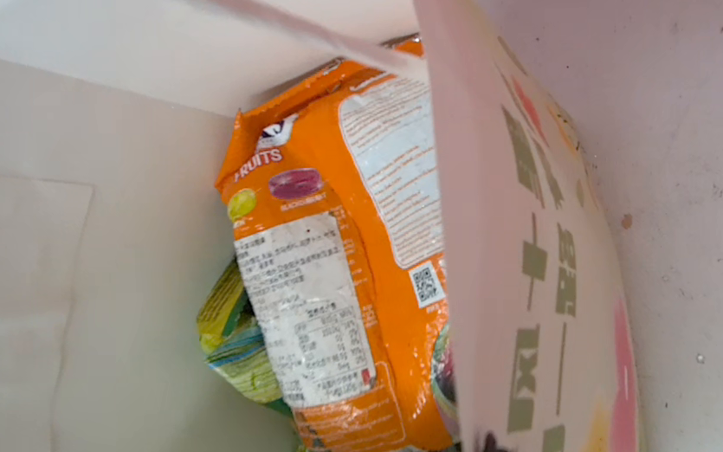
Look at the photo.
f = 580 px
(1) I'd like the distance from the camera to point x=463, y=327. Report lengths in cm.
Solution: 8
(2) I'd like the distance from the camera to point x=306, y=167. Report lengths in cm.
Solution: 27
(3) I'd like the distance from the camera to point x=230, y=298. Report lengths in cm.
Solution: 30
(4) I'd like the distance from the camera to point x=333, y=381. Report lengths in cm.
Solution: 27
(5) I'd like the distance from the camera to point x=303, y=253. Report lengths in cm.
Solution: 27
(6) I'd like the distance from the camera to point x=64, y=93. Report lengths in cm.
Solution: 22
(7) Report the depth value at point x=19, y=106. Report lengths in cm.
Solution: 21
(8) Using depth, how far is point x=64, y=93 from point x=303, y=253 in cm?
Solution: 11
